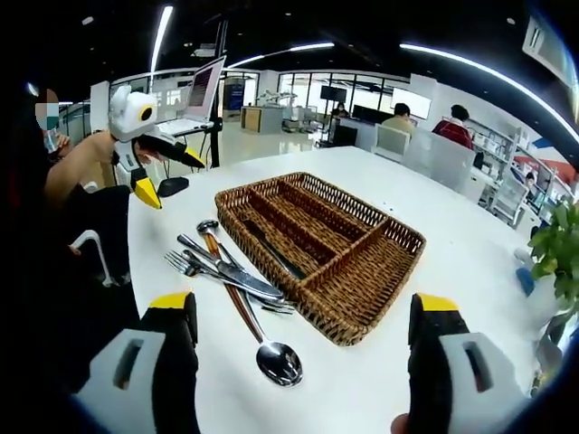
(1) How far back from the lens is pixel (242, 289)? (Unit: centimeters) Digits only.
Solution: 24.1
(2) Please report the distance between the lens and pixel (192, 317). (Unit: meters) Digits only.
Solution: 0.084
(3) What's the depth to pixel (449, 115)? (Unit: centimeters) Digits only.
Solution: 286.8
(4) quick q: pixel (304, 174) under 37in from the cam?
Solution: yes
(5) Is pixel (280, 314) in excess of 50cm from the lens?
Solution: no
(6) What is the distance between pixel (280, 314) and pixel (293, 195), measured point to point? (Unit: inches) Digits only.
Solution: 10.7
